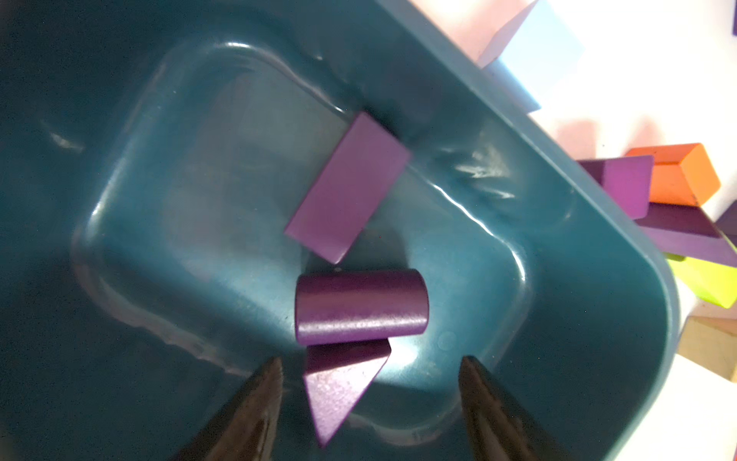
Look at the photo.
Q1. Depth of pixel 648,444 minus depth of the storage bin at pixel 590,238 (mm)?
A1. about 111mm

Q2. what depth is pixel 159,81 at
Use mm.
A2. about 106mm

Q3. Between pixel 350,193 and pixel 425,70, what's closest to the camera?
A3. pixel 425,70

Q4. need distance pixel 202,242 to the storage bin at pixel 590,238
Use mm.
A4. about 168mm

Q5. Give the depth of pixel 399,124 relative to the camera. Use mm.
A5. about 111mm

Q6. Tell me the distance between pixel 159,81 and pixel 399,124. Use mm.
A6. about 101mm

Q7. How far does pixel 601,102 lie from the point of view of this shot (mm)?
A7. about 148mm

